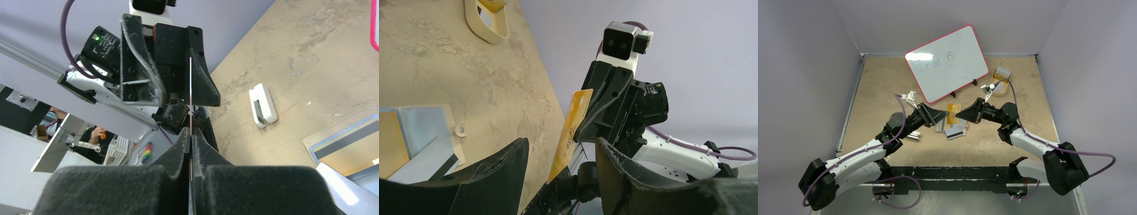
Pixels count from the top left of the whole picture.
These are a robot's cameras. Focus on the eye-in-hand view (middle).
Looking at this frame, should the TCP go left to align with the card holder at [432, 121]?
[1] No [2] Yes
2
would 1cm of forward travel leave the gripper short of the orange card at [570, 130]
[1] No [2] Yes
2
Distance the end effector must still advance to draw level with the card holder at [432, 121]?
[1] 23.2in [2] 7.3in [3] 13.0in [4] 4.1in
4
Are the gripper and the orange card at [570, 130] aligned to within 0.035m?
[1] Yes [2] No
1
